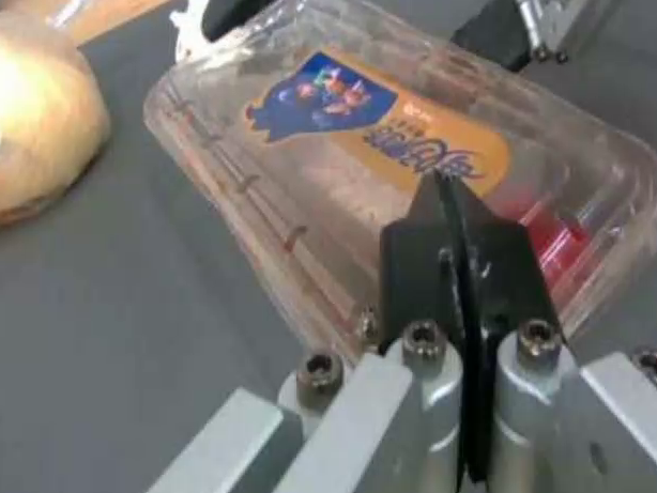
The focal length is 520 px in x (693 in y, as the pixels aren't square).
From the camera, how far is the spot at pixel (179,217)? I need it in cm. Use a full sentence.
=> The picture puts the spot at pixel (179,217) at a depth of 24.5 cm.
i need the depth for the spot at pixel (445,3)
I need it in cm. Use a full sentence.
=> The distance between the camera and the spot at pixel (445,3) comes out to 31.4 cm.
depth of the spot at pixel (139,91)
I need it in cm. Use a full sentence.
=> The spot at pixel (139,91) is at a depth of 33.1 cm.
the depth at the spot at pixel (262,329)? I need it in cm. Use a full sentence.
=> The depth of the spot at pixel (262,329) is 19.3 cm.
Camera-to-spot at pixel (103,182) range? I need it in cm. Use a full sentence.
=> The spot at pixel (103,182) sits 27.8 cm from the camera.
Are the camera and the spot at pixel (28,138) less than 13 cm apart? Reply YES or NO.
=> NO
Work out how far the spot at pixel (103,182) is from the spot at pixel (445,3). I need it in cm. Use a full sentence.
=> From the spot at pixel (103,182) to the spot at pixel (445,3) it is 21.0 cm.
